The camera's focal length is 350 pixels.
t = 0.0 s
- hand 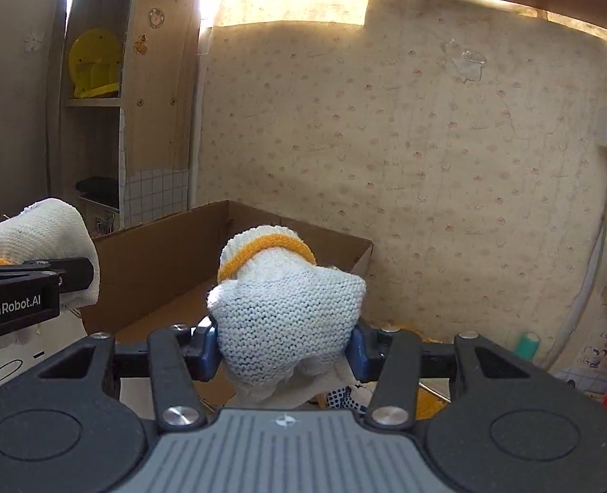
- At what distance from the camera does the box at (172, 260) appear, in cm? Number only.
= 43.8
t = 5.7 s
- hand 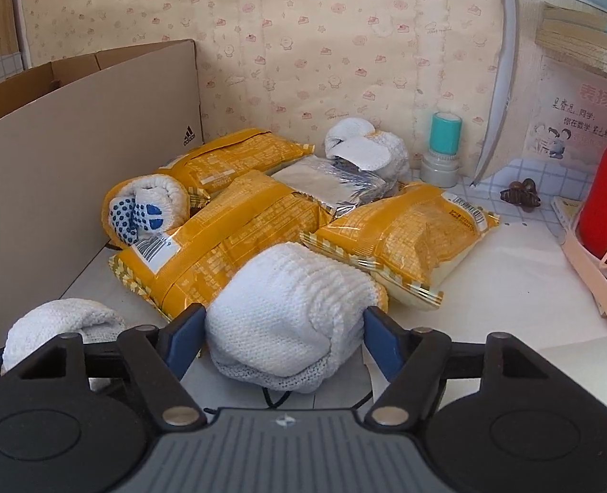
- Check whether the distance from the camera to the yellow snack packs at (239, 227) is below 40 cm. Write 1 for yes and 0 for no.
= 1
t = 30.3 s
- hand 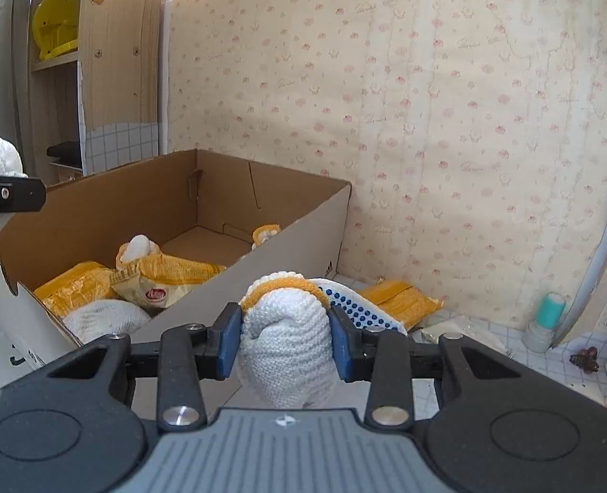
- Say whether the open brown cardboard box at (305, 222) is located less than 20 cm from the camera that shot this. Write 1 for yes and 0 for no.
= 0
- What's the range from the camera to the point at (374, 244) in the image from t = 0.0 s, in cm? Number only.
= 44.7
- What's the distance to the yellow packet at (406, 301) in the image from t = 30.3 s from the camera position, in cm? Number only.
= 33.6
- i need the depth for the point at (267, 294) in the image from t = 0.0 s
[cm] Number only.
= 11.3
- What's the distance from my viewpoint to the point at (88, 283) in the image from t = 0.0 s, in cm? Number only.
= 17.3
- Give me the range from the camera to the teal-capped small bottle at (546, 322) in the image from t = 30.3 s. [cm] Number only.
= 30.7
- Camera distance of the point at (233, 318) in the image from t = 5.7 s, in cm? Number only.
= 11.9
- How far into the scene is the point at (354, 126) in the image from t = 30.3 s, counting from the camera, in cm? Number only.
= 35.3
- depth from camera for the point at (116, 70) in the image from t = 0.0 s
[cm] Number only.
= 51.3
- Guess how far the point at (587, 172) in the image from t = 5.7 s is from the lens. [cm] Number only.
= 24.6
